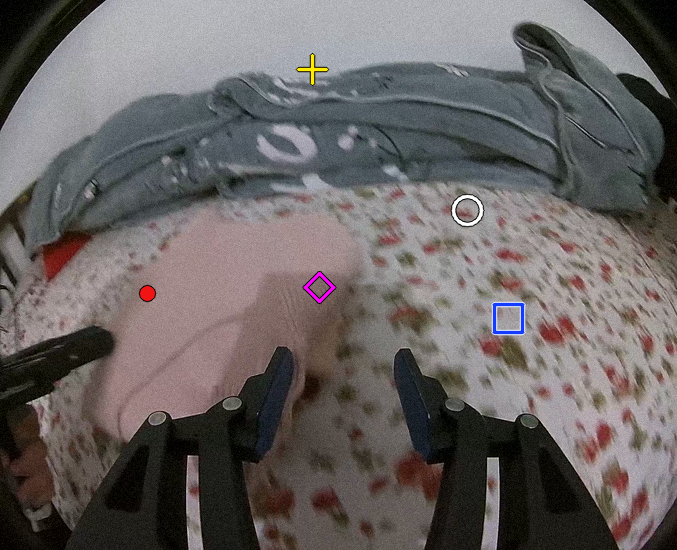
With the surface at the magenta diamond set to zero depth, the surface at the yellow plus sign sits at 337 millimeters.
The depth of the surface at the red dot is 174 millimeters.
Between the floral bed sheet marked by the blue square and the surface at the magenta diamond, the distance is 138 millimeters.
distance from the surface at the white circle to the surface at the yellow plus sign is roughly 565 millimeters
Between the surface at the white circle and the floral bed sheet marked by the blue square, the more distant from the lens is the surface at the white circle.
